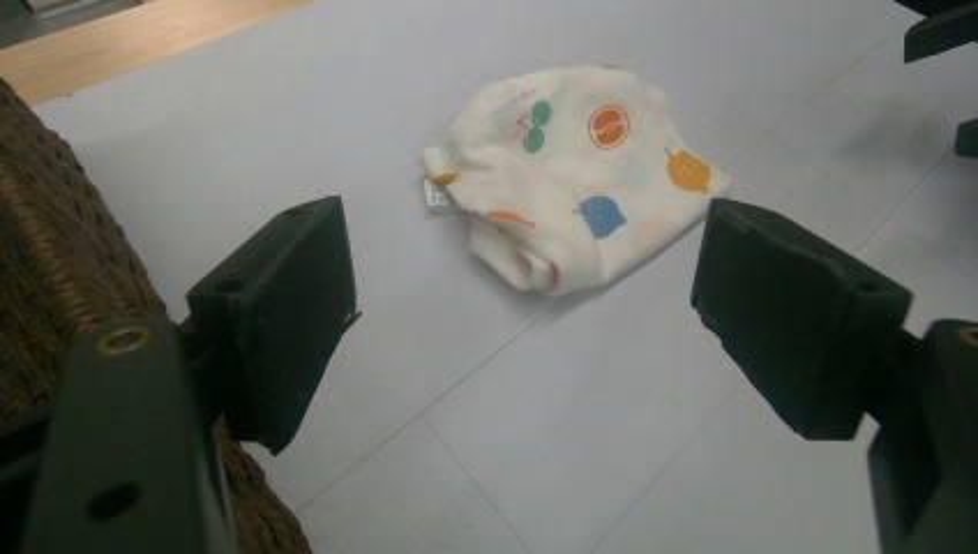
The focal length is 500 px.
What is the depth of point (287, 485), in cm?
20.7
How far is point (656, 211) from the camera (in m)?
0.287
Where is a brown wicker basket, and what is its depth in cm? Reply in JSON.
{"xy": [44, 266], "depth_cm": 13.3}
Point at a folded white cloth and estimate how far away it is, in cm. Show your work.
Location: (570, 192)
Opposite edges: (496, 83), (638, 262)
Size in pixels = √((638 − 496)² + (262 − 83)²) = 228 px
True size ≈ 13.1 cm
Distance from the camera = focal length × true size ÷ size in pixels = 500 × 13.1 ÷ 228 = 28.7 cm
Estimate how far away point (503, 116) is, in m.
0.284
